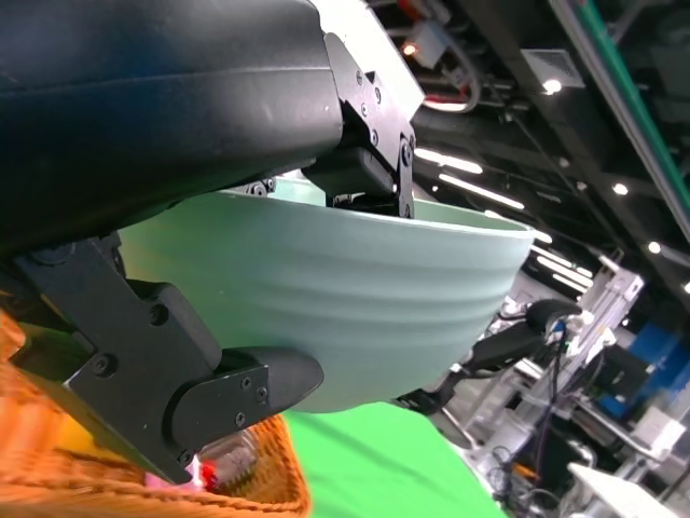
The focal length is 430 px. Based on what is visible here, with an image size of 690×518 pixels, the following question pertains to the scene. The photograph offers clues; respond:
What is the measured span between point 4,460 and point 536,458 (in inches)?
110.07

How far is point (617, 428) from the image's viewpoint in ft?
9.032

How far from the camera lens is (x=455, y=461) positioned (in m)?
0.762

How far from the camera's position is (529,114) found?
15.770 feet

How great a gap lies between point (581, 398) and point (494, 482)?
891 mm

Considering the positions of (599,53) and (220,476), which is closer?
(220,476)

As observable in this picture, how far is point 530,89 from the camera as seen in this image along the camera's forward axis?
423.5 centimetres

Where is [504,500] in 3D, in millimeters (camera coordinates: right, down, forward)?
(889, 1408, 2443)

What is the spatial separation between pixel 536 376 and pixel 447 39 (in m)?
3.245

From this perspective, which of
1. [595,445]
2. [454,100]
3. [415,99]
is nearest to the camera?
[415,99]

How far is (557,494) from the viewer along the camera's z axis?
2.659 metres

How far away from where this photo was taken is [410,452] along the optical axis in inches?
27.06

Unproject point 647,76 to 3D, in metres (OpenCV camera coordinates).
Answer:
(2.375, -1.481, 3.344)

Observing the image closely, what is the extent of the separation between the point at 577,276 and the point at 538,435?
4.028m

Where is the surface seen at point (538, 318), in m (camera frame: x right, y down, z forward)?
(0.859, 0.271, 1.936)

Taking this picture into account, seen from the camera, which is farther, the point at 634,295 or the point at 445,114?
the point at 445,114

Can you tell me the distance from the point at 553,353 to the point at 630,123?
7.819ft

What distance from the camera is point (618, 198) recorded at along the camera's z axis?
16.238 feet

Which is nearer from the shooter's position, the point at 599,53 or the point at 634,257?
the point at 599,53

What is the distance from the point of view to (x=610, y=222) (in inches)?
220.02

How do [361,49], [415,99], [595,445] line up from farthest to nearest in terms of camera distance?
[595,445], [415,99], [361,49]

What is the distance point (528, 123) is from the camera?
481.5 centimetres

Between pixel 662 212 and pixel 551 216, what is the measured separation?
1363 millimetres
